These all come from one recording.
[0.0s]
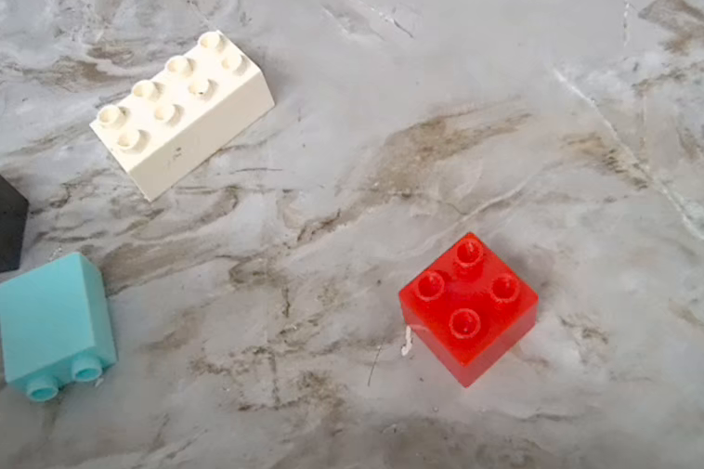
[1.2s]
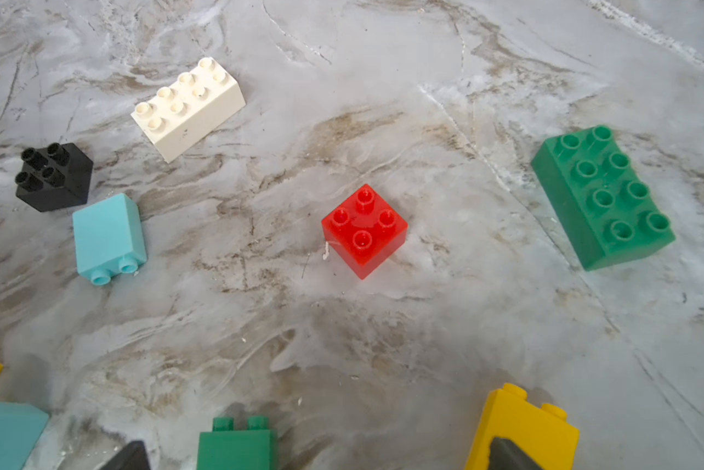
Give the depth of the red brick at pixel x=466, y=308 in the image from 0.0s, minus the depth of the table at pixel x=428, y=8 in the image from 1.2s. -7.4 centimetres
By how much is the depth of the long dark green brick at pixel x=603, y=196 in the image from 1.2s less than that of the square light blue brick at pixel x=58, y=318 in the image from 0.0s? 4.1 centimetres
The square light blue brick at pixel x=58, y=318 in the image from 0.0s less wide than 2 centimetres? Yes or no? No
